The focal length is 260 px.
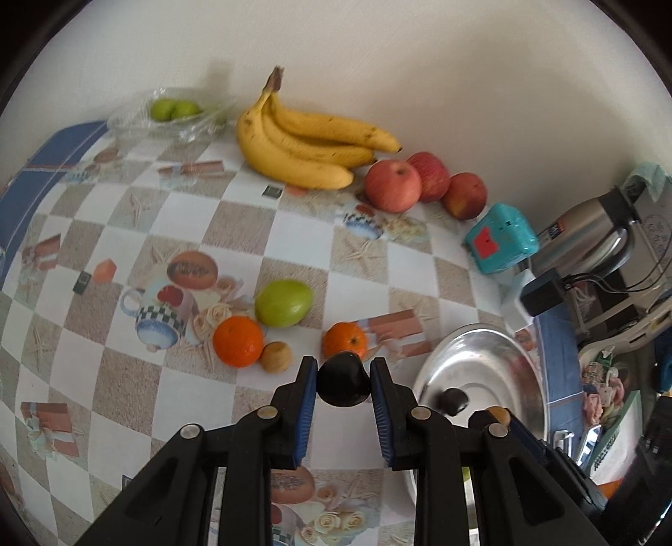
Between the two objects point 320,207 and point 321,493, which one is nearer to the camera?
point 321,493

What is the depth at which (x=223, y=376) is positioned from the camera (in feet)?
0.610

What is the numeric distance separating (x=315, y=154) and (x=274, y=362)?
0.838 ft

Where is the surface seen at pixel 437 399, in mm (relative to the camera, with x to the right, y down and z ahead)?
(98, 105, 234)

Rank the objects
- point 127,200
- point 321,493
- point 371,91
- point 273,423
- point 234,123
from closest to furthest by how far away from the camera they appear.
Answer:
point 273,423 → point 321,493 → point 127,200 → point 371,91 → point 234,123

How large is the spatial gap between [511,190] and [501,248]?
228mm

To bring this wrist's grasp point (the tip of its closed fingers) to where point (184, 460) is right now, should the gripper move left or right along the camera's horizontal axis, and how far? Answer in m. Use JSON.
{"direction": "left", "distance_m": 0.045}

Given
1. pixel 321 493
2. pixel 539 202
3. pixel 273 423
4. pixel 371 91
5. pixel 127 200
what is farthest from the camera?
pixel 539 202

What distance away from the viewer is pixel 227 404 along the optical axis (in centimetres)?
17.7

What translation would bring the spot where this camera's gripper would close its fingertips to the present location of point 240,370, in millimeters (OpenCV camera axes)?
(-81, 26, 63)

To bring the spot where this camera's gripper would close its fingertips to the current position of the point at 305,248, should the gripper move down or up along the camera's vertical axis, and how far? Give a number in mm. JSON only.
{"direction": "up", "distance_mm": 83}

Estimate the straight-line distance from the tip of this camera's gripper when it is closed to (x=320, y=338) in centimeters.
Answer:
9.8

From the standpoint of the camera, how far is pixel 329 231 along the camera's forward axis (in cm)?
27.8

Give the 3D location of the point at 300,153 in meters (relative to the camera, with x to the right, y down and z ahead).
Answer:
(-0.051, -0.181, 0.289)

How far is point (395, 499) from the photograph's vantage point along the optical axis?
7.00 inches

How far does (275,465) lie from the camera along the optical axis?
2.66 inches

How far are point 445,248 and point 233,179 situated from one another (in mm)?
294

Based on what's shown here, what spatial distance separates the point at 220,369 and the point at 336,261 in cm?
15.4

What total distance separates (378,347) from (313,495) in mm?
149

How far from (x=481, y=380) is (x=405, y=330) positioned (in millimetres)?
119

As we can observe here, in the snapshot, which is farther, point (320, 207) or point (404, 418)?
point (320, 207)

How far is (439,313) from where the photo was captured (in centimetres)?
28.0

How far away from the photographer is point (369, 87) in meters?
0.291

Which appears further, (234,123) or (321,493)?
(234,123)

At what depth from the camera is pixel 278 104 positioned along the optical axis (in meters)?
0.261

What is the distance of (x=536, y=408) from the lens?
0.243m

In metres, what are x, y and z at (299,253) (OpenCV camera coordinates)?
(-0.041, -0.043, 0.255)
